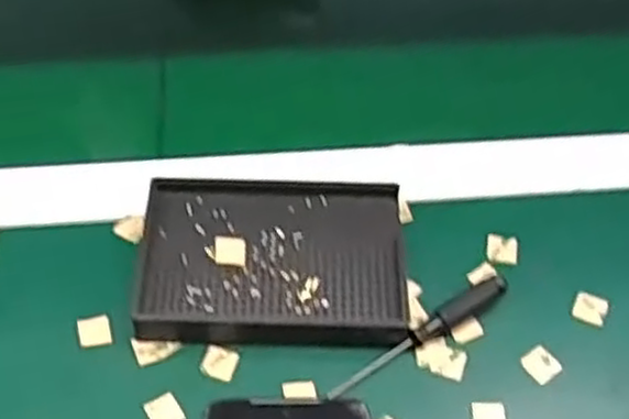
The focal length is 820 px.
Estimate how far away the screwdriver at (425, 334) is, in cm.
41.1
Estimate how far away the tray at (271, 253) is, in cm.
43.6
